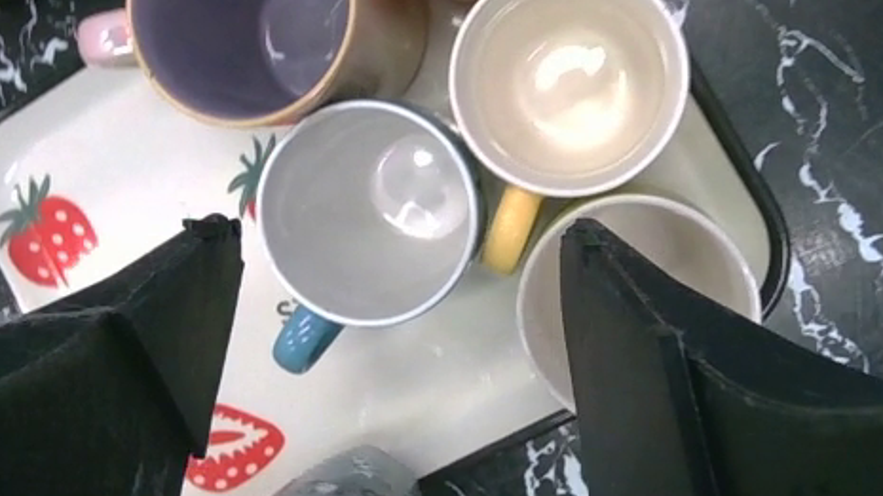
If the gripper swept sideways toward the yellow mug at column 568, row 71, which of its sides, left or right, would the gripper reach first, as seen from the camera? left
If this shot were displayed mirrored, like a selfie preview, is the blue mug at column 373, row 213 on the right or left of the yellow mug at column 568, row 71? right
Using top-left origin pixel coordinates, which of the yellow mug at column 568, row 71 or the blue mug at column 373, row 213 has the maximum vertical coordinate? the blue mug
